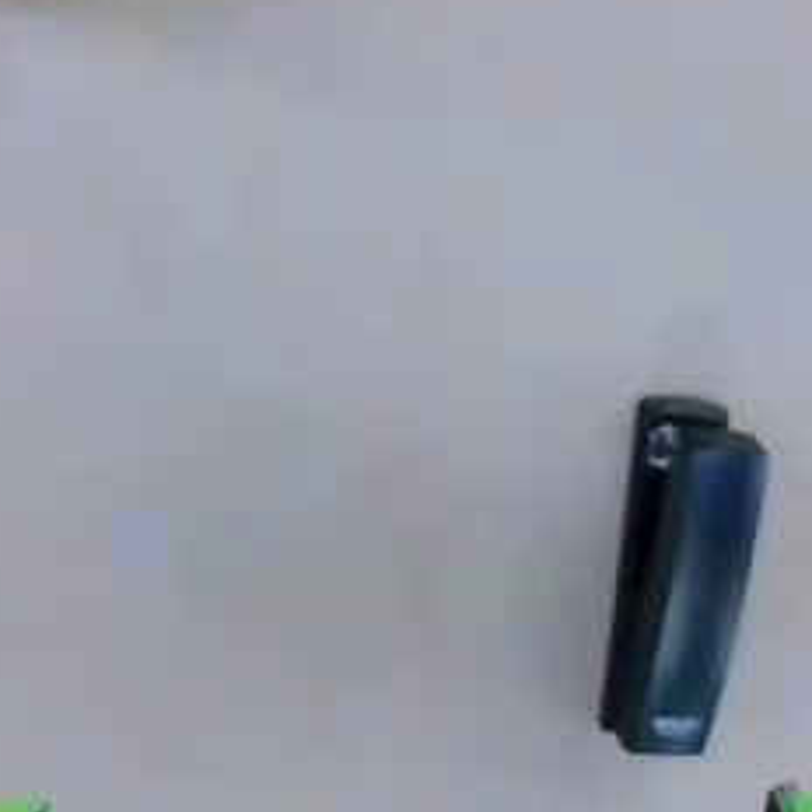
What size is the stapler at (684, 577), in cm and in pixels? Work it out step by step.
Real size ~ 11.8 cm
Opposite edges: (662, 754), (706, 403)
Size in the image = sqrt((706 - 662)**2 + (754 - 403)**2) = 354 px
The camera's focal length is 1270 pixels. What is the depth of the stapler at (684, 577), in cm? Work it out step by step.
Depth = focal length * real size / size in the image = 1270 * 11.8 / 354 = 42.3 cm
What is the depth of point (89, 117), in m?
0.40
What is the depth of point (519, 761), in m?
0.44
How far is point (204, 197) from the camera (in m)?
0.41
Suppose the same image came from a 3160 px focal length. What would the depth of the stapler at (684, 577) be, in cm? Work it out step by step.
Depth = focal length * real size / size in the image = 3160 * 11.8 / 354 = 105.3 cm
